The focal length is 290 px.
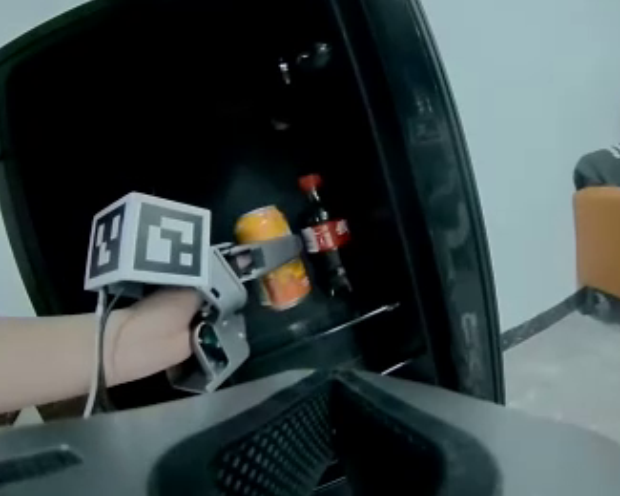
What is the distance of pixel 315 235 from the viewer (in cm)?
33.7

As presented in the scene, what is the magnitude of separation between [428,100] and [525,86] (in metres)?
0.912

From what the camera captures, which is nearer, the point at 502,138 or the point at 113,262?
the point at 113,262

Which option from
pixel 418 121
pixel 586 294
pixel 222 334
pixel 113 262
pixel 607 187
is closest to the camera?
pixel 113 262

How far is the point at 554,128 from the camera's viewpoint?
2.436 ft

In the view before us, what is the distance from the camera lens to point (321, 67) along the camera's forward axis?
253mm

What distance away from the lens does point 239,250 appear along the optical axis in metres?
0.255

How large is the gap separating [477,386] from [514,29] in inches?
43.36

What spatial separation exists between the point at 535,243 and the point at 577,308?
17.33 inches

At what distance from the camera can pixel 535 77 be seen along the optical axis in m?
0.702

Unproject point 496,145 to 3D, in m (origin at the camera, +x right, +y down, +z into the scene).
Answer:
(0.579, -0.318, 0.749)

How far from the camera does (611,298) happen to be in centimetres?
77.3

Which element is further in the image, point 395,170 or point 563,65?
point 563,65

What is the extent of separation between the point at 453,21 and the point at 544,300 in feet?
3.432

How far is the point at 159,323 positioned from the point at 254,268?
0.312 feet

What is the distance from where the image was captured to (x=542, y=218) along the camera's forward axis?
0.810m

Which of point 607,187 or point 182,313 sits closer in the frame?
point 182,313

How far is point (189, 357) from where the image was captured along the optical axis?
23.1 cm

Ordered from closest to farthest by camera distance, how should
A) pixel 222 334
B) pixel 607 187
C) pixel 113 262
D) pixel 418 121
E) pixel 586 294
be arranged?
pixel 113 262
pixel 418 121
pixel 222 334
pixel 607 187
pixel 586 294

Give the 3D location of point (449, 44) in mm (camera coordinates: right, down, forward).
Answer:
(405, -611, 680)

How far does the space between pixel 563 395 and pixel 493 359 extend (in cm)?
83.1

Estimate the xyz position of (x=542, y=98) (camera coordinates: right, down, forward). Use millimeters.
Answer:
(787, -512, 718)

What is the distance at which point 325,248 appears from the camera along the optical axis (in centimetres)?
33.7
